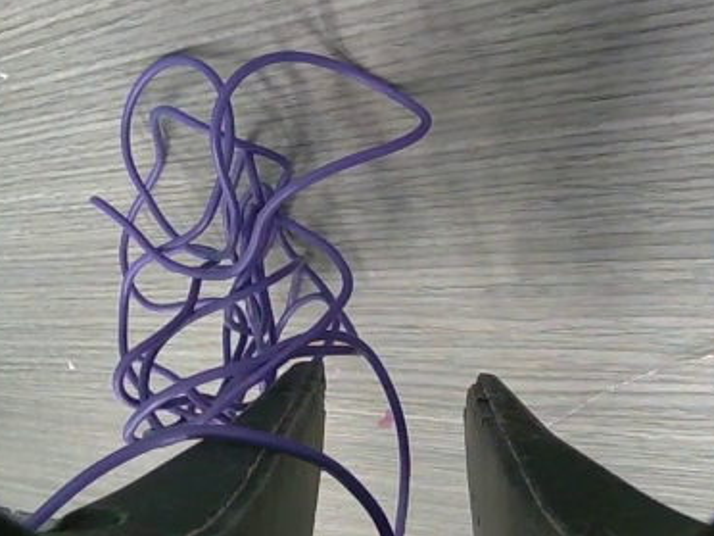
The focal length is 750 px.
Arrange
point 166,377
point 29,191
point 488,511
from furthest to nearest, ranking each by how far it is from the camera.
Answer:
1. point 166,377
2. point 29,191
3. point 488,511

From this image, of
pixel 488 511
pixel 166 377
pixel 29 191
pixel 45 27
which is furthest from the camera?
pixel 166 377

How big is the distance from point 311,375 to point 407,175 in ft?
0.15

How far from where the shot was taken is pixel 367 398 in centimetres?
21.6

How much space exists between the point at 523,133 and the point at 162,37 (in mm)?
76

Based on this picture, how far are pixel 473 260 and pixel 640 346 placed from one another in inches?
1.62

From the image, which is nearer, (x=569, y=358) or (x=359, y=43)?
(x=359, y=43)

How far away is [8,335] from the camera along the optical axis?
27.7 centimetres

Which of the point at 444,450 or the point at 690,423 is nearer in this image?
the point at 690,423

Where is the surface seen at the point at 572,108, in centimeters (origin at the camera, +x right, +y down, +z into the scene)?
(3.8, -2.8, 13.0)

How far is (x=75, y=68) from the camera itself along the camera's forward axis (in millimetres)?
173

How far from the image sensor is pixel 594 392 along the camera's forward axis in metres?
0.18

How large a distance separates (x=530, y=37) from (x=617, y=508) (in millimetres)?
80

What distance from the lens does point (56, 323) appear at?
257 mm

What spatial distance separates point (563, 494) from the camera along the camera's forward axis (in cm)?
8.1

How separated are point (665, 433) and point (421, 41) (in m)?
0.11

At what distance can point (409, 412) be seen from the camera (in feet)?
0.69

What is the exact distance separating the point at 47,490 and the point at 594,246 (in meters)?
0.33

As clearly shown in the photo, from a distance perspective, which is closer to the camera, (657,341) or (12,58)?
(657,341)

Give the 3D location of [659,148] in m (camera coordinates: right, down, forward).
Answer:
(0.053, -0.021, 0.128)

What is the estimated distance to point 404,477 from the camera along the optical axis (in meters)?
0.22

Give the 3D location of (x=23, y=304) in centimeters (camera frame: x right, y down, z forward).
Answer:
(-11.1, 1.2, 25.7)

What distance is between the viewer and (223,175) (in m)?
0.16
